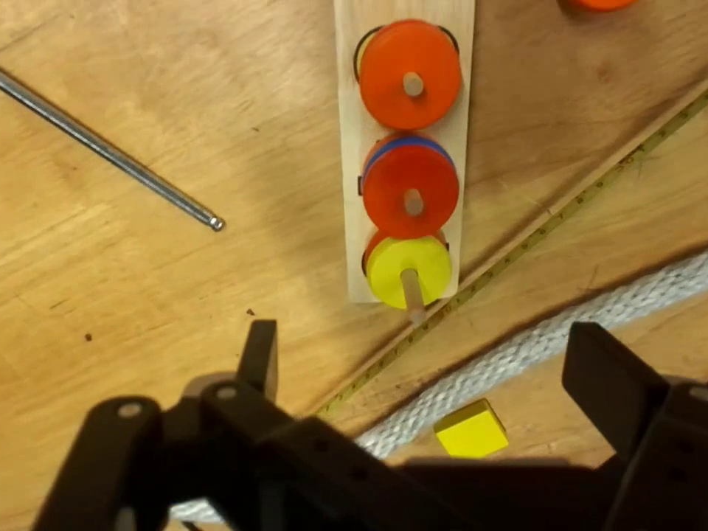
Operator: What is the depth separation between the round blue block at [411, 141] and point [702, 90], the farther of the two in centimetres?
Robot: 3.2 centimetres behind.
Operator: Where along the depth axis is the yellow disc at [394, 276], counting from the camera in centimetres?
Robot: Roughly 23.3 centimetres from the viewpoint.
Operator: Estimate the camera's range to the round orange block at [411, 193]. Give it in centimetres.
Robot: Close to 20.6 centimetres.
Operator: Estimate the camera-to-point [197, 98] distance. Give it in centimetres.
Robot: Roughly 24.1 centimetres.
